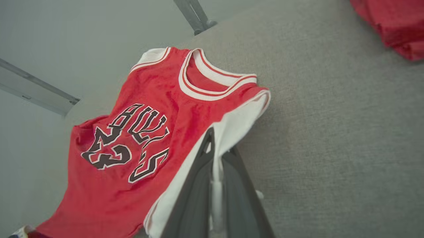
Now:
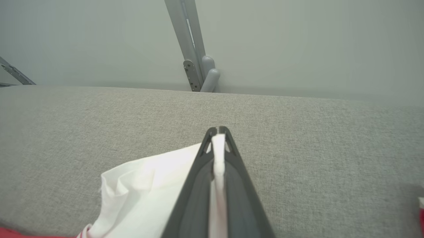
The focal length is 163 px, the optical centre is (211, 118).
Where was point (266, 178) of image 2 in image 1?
[254, 27]
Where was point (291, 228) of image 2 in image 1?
[271, 35]
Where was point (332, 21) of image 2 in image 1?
out of view
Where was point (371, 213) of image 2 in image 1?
[312, 9]
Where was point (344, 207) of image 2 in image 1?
[296, 14]
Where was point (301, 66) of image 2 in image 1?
out of view
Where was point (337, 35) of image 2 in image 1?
out of view
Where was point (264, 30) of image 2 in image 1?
out of view
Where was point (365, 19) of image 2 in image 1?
out of view
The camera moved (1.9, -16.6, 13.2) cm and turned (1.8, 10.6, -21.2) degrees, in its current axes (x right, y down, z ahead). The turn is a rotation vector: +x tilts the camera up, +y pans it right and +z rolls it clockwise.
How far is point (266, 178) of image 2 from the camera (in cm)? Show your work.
Match in image 1: (254, 27)
Lens distortion: small
Corrected for the turn = (254, 27) rotated by (-1.8, -10.6, 21.2) degrees = (250, 52)
Shift in y = 52 - 178 = -126 px
Pixels from centre = 52 - 118 = -66 px
Depth = (focal length × move down - pixels from centre × move ahead) / shift = (163 × (-16.6) - (-66) × 13.2) / (-126) = (-2705.8 - (-871.2)) / (-126) = -1834.6 / (-126) = 14.6 cm
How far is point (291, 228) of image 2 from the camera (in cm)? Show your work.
Match in image 1: (271, 35)
Lens distortion: small
Corrected for the turn = (271, 35) rotated by (-1.8, -10.6, 21.2) degrees = (261, 66)
Shift in y = 66 - 228 = -162 px
Pixels from centre = 66 - 118 = -52 px
Depth = (focal length × move down - pixels from centre × move ahead) / shift = (163 × (-16.6) - (-52) × 13.2) / (-162) = (-2705.8 - (-686.4)) / (-162) = -2019.4 / (-162) = 12.5 cm
